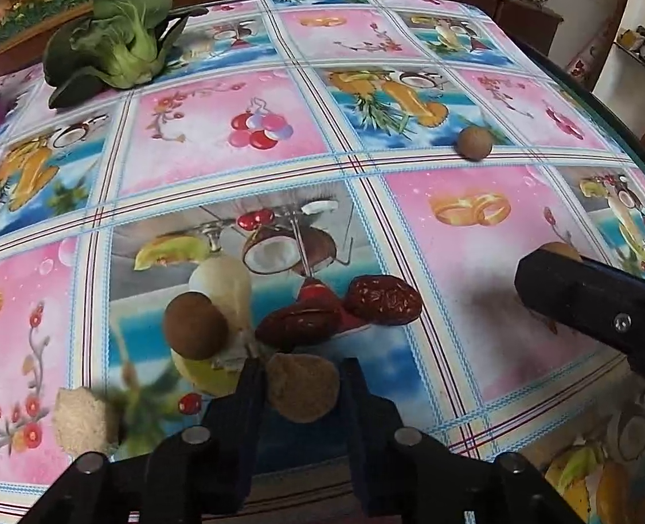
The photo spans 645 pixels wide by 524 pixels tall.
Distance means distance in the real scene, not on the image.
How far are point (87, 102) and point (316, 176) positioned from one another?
9.35 inches

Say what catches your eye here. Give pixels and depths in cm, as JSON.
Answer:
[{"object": "brown round fruit", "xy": [195, 326], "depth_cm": 11.5}, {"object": "bok choy", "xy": [113, 41], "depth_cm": 20.3}]

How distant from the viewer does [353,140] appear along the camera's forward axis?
0.207 meters

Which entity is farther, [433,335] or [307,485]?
[433,335]

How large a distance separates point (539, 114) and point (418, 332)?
0.885 ft

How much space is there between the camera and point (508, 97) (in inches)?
10.91

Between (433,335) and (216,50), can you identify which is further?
(216,50)

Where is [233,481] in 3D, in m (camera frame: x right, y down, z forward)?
(-0.019, 0.047, 0.063)

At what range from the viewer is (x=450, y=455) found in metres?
0.069

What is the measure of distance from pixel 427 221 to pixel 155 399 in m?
0.149

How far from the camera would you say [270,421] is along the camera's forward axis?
0.116 metres

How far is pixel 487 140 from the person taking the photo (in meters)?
0.190

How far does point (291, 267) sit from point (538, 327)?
12.0 centimetres

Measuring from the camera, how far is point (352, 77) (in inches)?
10.36

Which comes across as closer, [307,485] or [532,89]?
[307,485]

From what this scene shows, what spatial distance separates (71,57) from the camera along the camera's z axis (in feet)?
0.634

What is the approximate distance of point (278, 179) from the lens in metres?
0.184

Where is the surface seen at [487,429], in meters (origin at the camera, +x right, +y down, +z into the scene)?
(0.066, 0.064, 0.117)
